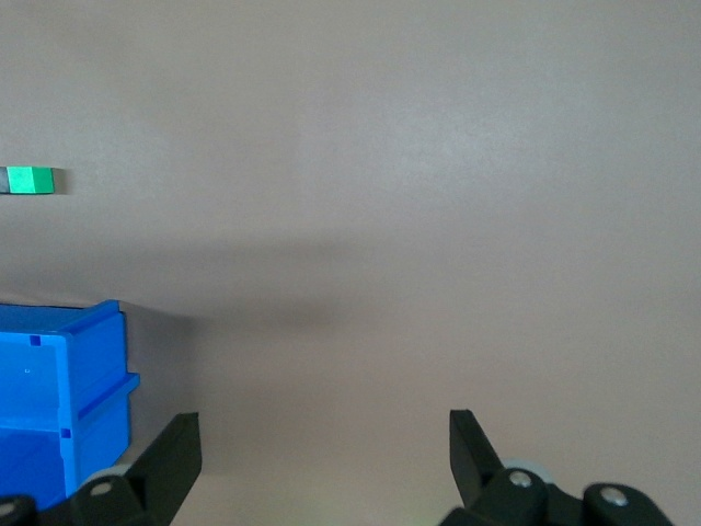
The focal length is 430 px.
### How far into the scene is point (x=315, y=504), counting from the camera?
Depth: 67.0 centimeters.

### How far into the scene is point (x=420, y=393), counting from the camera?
Depth: 62.6 centimeters.

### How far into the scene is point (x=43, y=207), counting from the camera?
Depth: 61.0 centimeters.

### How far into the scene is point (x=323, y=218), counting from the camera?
Depth: 58.9 centimeters.

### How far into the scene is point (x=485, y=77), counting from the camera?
Depth: 54.2 centimeters.

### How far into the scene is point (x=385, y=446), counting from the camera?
Depth: 64.5 centimeters.

